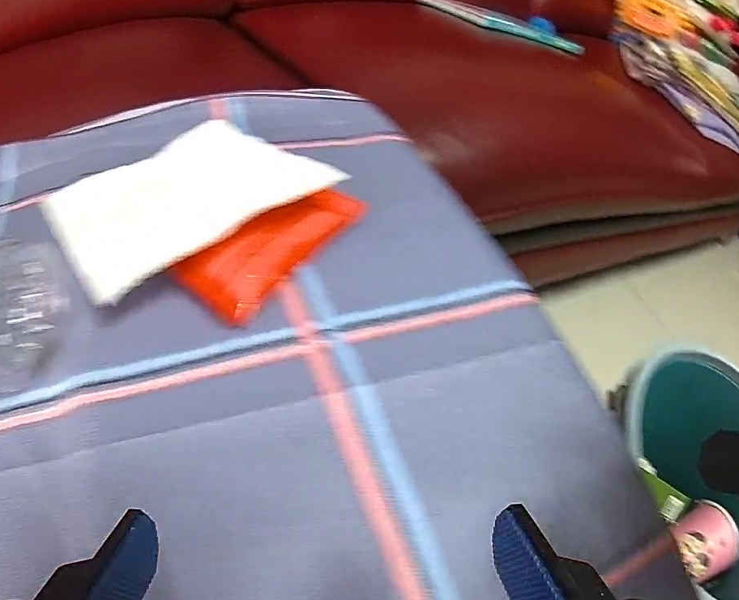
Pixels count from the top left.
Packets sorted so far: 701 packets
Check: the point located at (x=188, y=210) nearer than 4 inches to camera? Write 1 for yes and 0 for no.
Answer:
0
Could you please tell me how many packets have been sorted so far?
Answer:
So far, 701 packets have been sorted.
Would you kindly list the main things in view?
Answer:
There is a table with a cloth, a white item, an orange-red packet, a clear plastic object, a dark red sofa and a bin with some items in it.
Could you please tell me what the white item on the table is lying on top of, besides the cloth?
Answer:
An orange-red packet
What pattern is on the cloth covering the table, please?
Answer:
Crossing pink and blue stripes
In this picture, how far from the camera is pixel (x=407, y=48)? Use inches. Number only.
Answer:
26.7
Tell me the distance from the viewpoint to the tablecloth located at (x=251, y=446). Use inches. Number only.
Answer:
7.4
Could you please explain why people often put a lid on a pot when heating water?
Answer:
A lid keeps heat in, so the water boils sooner and uses less energy.
